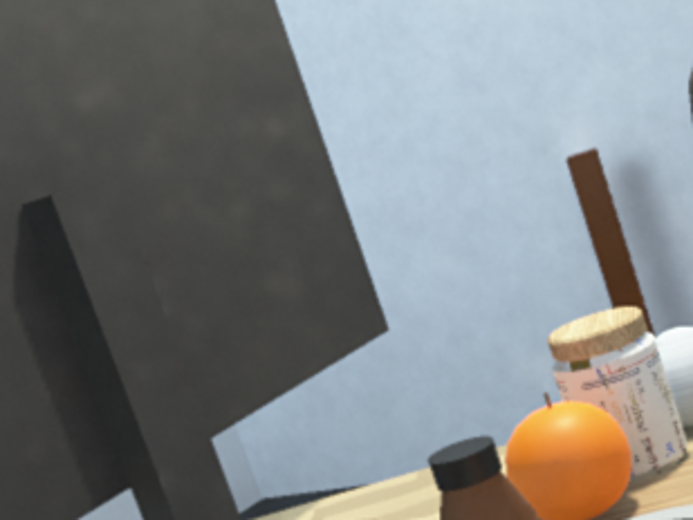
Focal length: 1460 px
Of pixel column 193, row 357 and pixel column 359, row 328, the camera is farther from pixel column 359, row 328.
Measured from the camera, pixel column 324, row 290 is 1099 mm away.
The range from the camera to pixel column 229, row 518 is 921 mm.
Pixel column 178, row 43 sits 1027 mm from the camera.
